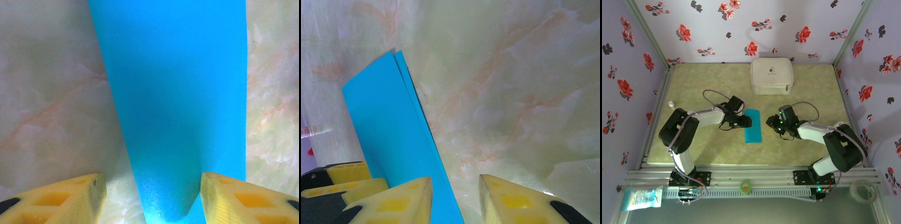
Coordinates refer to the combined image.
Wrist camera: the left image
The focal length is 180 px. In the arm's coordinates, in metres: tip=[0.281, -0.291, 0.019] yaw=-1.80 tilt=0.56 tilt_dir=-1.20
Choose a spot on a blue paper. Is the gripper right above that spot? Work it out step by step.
Blue paper: pixel (177, 93)
Where the gripper would land: (148, 166)
Offset right in the picture ~ 0.016 m
Offset up in the picture ~ 0.039 m
Picture right, in the arm's axes = (cos(yaw), sin(yaw)) = (cos(-1.80), sin(-1.80)) = (-0.227, -0.974)
Picture up, in the arm's axes = (-sin(yaw), cos(yaw)) = (0.974, -0.227)
Move = offset right * picture right + offset up * picture up = 0.016 * (-0.227, -0.974) + 0.039 * (0.974, -0.227) = (0.034, -0.024) m
New position = tip + move = (0.281, -0.291) + (0.034, -0.024) = (0.315, -0.315) m
Distance to move = sqrt(0.034**2 + (-0.024)**2) = 0.042 m
Lined up (within 0.02 m)? 0.042 >= 0.02, so no
